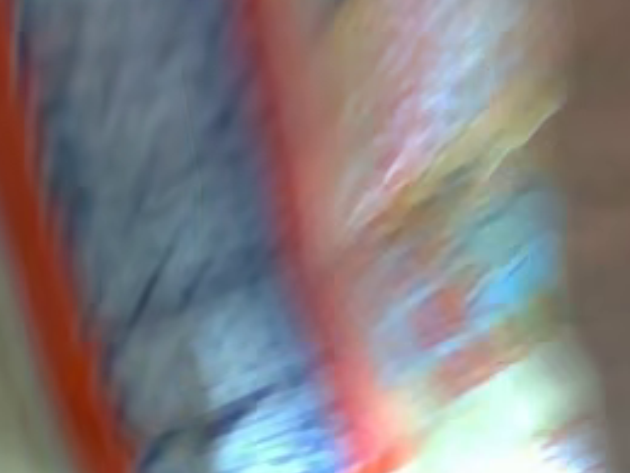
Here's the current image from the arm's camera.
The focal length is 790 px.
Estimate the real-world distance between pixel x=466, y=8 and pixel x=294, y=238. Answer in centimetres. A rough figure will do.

5

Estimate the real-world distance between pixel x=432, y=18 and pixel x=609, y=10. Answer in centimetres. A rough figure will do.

3

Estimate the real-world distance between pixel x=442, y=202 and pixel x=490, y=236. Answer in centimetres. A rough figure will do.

1

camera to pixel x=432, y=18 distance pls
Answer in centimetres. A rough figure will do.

13

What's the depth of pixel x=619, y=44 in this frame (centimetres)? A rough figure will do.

14

